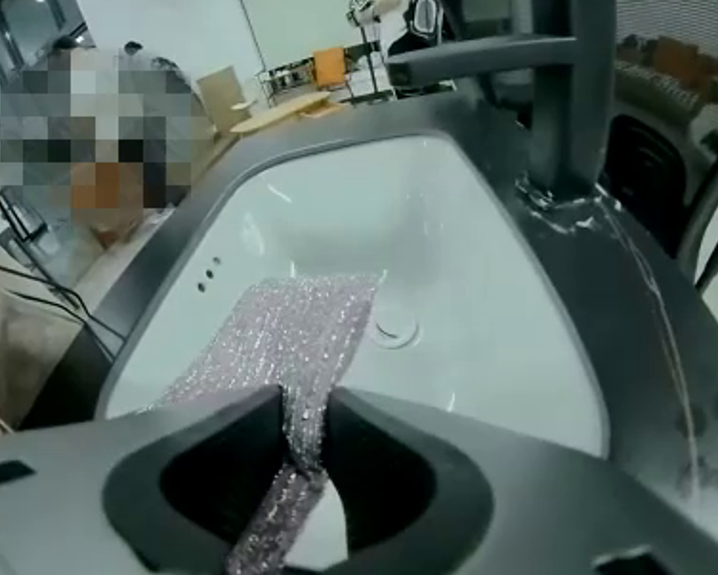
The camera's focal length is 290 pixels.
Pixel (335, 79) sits 301.8 centimetres from the camera.
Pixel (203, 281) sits 27.7 centimetres from the camera.
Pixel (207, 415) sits 7.3 centimetres from the camera.
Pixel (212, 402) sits 8.1 centimetres from the camera.
